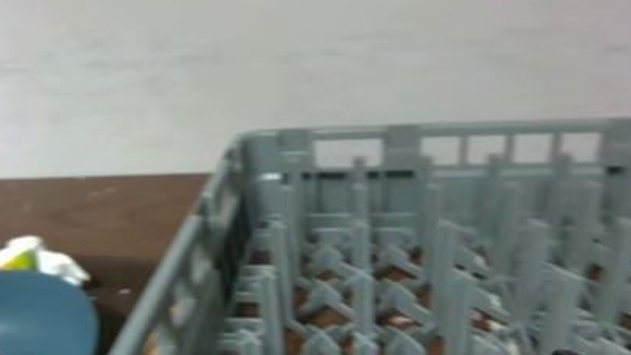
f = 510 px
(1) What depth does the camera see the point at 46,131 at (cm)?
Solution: 63.0
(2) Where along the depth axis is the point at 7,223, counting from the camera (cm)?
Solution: 54.3
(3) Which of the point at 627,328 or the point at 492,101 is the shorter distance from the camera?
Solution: point at 627,328
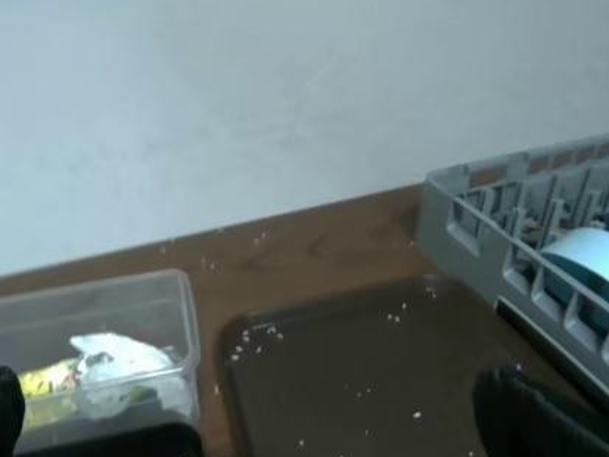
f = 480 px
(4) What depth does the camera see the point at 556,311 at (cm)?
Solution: 47.6
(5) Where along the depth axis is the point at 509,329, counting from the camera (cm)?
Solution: 51.9
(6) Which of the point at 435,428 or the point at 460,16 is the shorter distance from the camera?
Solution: point at 435,428
